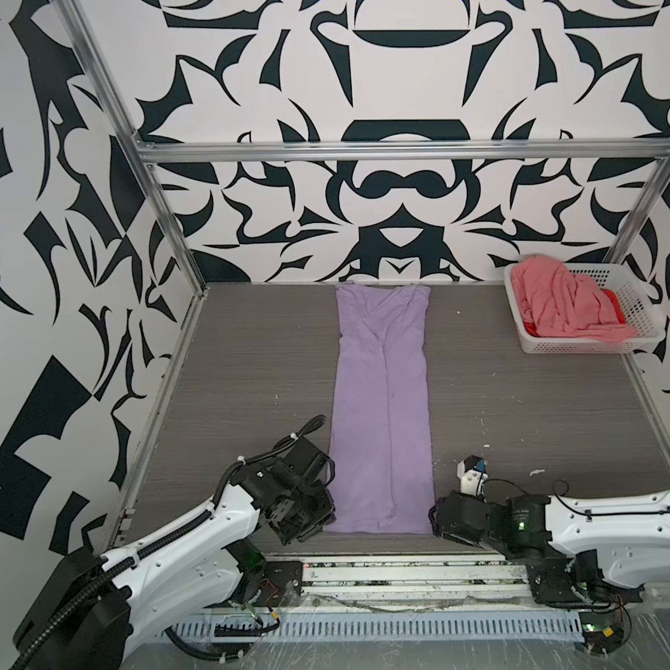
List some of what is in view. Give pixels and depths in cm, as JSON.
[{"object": "white plastic laundry basket", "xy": [639, 311], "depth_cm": 107.7}, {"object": "small electronics board", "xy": [598, 628], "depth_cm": 71.9}, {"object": "red t-shirt", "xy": [620, 312], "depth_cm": 109.3}, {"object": "aluminium frame", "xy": [669, 147], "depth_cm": 94.6}]
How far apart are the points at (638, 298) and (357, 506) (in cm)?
86.2
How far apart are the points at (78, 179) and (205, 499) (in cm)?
65.2
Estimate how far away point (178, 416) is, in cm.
102.0
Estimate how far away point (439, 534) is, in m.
0.71
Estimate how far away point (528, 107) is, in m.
0.90
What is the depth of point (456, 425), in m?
0.95
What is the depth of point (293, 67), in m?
0.84
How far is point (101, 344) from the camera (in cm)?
87.1
